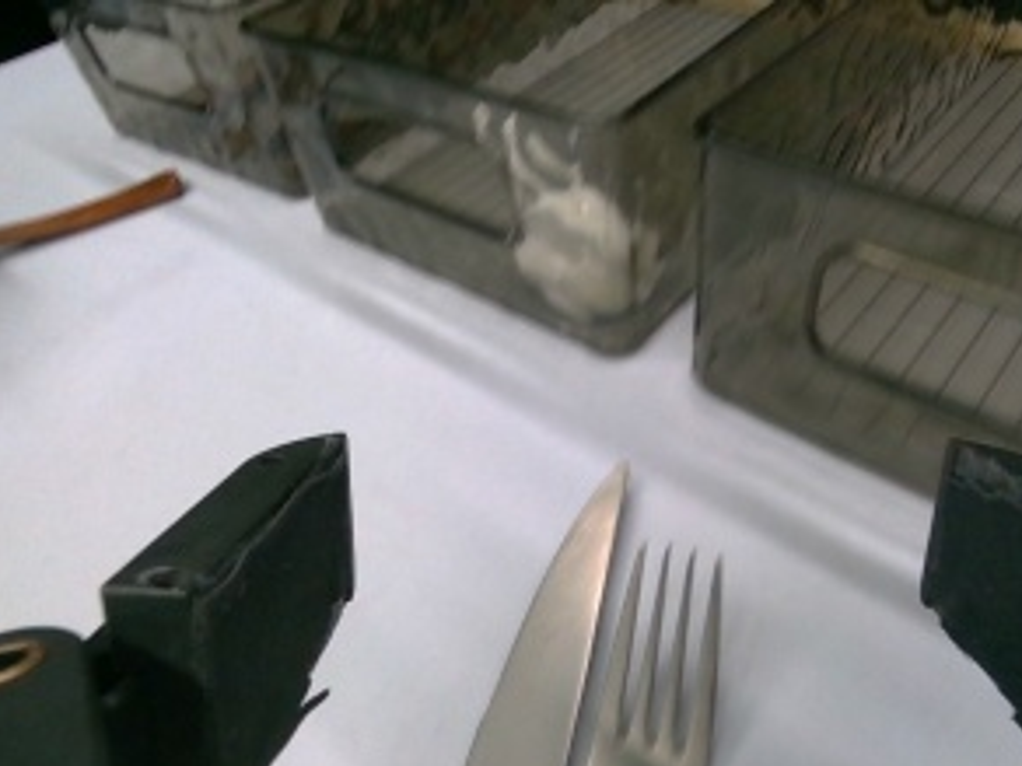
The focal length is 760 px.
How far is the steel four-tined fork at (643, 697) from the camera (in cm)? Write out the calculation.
Actual size ≈ 2.2 cm
Edge pixels: (604, 692), (711, 707)
Size in the image = √((711 − 604)² + (707 − 692)²) = 108 px
Distance = focal length × actual size ÷ size in the image = 760 × 2.2 ÷ 108 = 15.5 cm
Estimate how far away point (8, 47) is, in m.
0.490
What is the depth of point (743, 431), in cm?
20.7
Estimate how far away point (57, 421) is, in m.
0.244
